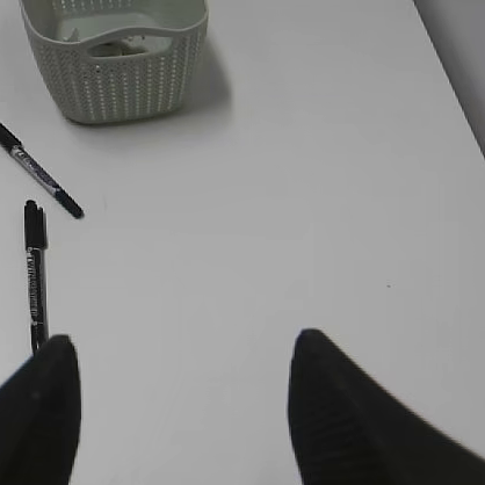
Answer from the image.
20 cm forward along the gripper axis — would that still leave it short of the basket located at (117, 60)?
yes
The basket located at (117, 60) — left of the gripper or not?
yes
